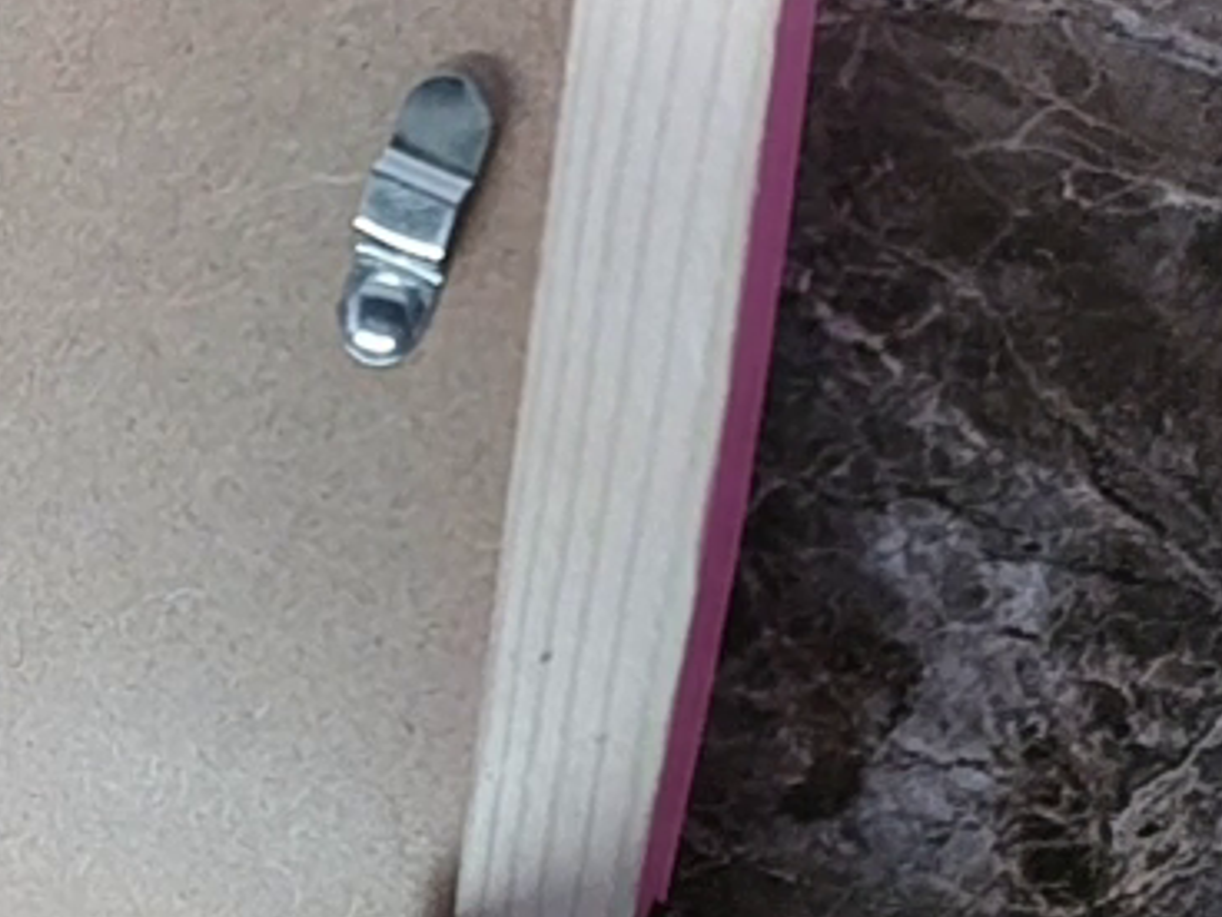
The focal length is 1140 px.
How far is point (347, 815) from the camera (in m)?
0.10
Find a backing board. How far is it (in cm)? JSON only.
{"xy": [1, 333], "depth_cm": 10.9}
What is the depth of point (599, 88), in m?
0.09
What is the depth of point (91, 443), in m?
0.11
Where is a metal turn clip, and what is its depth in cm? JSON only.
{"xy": [413, 210], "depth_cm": 9.5}
